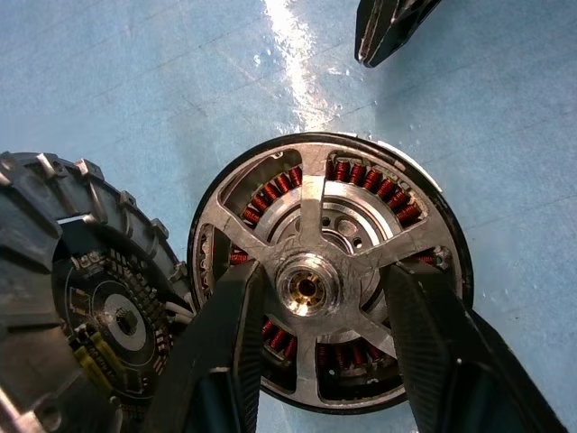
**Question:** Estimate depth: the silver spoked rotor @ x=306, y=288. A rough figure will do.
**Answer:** 10 centimeters

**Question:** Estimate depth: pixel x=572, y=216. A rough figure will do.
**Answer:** 14 centimeters

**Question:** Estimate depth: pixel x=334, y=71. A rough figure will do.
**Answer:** 17 centimeters

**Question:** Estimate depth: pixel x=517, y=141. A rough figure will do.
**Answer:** 15 centimeters

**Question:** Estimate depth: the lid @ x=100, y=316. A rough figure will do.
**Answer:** 8 centimeters

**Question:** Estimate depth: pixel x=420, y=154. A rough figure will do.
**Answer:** 16 centimeters

